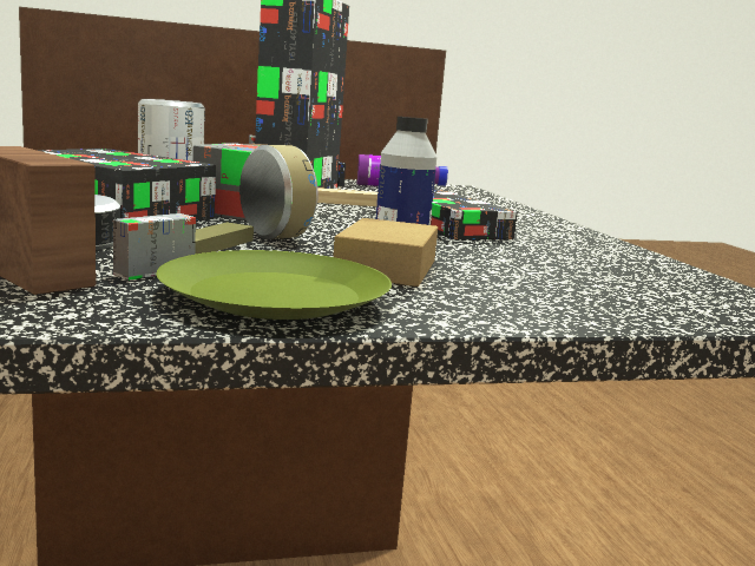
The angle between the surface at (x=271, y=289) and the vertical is 90°.
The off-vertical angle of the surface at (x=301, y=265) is 61°.
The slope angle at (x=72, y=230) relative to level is 90°.
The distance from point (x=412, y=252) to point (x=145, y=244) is 7in.
